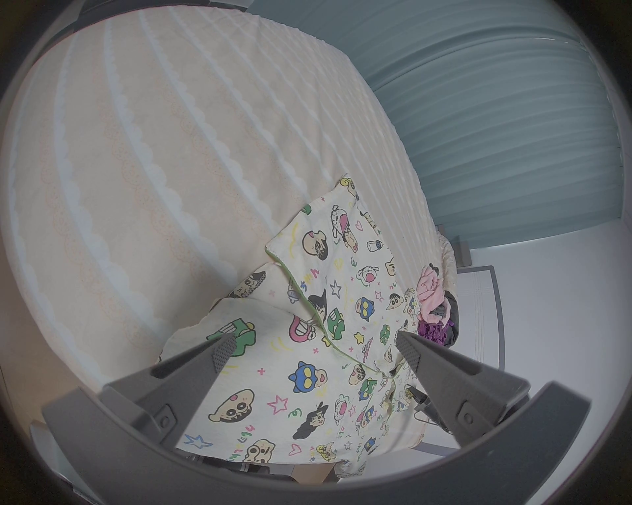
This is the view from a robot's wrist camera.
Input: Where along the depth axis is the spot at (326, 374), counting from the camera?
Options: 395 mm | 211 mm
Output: 211 mm
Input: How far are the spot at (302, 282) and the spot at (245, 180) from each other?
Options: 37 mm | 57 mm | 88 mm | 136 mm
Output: 136 mm
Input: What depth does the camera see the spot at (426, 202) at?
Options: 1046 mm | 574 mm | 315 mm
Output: 1046 mm
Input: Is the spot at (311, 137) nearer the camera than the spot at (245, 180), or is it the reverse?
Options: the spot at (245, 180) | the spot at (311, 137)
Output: the spot at (245, 180)
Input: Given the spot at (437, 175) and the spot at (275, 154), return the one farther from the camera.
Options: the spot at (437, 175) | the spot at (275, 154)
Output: the spot at (437, 175)
